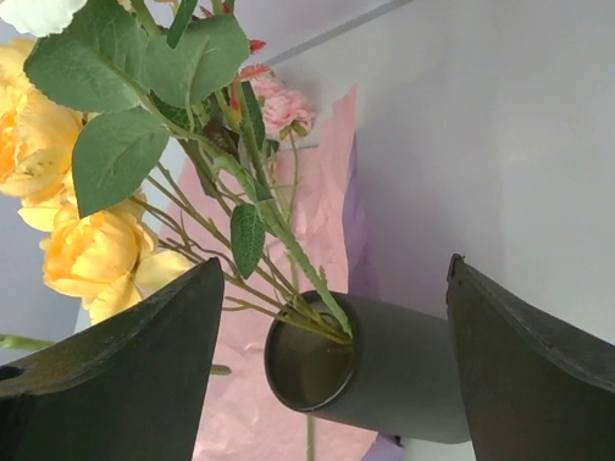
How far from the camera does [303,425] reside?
1.785 ft

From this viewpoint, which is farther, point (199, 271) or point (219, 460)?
point (219, 460)

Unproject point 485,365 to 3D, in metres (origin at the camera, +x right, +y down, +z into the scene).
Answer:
(0.038, 0.029, 0.111)

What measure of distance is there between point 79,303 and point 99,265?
78.4cm

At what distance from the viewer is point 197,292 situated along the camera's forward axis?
0.405 ft

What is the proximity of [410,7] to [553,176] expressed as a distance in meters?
0.318

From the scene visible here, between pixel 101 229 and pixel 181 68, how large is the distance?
114mm

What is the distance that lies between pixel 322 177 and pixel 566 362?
0.568 meters

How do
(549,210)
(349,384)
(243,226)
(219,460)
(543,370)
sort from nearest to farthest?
(543,370) < (243,226) < (349,384) < (549,210) < (219,460)

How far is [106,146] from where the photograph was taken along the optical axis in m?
0.177

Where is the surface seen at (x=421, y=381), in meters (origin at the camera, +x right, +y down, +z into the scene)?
(0.072, 0.094, 0.329)

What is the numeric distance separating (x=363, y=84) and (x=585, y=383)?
2.079 ft

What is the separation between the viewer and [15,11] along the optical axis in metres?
0.129

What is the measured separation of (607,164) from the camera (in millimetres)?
442

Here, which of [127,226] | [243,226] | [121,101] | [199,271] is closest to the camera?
[199,271]

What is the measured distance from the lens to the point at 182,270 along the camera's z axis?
0.275 meters

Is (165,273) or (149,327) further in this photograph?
(165,273)

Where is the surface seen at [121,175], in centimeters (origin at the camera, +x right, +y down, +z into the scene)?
(-6.4, -1.9, 18.6)

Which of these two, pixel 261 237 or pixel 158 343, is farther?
pixel 261 237

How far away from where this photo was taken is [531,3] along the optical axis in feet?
1.799

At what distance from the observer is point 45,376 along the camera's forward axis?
74 mm

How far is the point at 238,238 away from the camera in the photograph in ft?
0.746

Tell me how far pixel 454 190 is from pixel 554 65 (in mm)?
160
